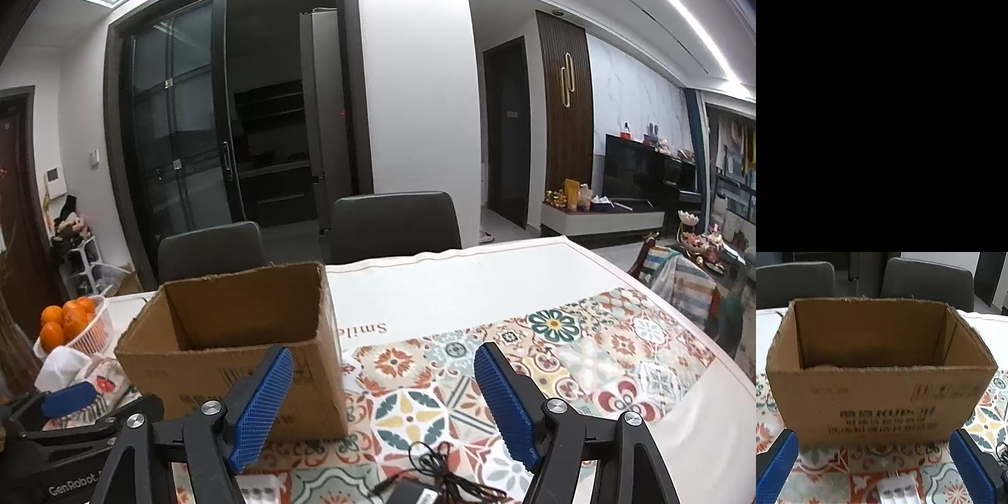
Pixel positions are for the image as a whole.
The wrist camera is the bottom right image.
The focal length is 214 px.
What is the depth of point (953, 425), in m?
0.261
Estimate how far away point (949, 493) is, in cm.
23.5
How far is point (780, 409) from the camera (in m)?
0.203
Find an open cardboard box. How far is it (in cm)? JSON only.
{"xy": [882, 402], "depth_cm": 20.7}
